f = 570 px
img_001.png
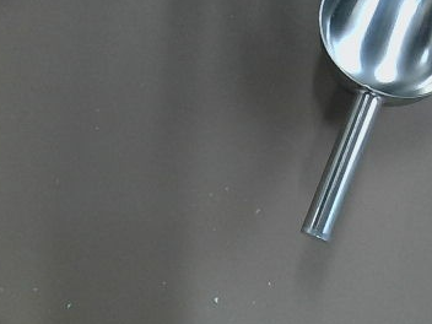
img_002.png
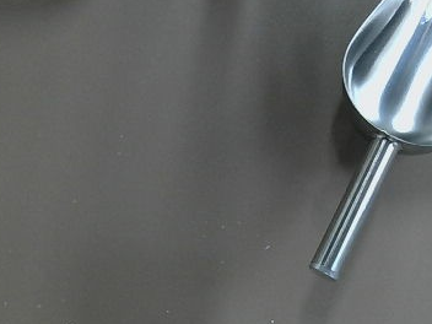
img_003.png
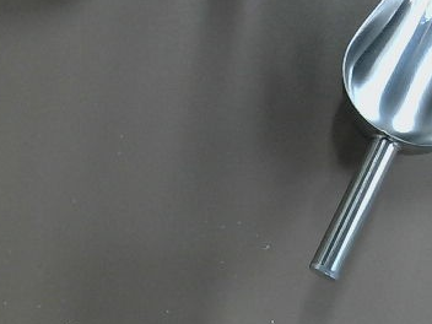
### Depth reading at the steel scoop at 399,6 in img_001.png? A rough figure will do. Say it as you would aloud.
Thirty-six centimetres

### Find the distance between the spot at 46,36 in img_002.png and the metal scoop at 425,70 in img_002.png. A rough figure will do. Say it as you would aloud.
Twenty-seven centimetres

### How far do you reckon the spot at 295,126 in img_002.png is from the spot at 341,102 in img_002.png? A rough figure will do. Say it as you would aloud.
Four centimetres

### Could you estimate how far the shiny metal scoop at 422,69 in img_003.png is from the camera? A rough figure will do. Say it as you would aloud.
Thirty-seven centimetres

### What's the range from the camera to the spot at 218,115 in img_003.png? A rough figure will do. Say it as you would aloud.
Forty centimetres

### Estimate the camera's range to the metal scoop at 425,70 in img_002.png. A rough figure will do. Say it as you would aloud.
Thirty-seven centimetres

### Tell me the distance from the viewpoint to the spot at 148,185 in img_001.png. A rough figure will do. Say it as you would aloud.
Thirty-nine centimetres

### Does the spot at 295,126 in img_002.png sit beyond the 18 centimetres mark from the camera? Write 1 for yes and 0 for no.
1

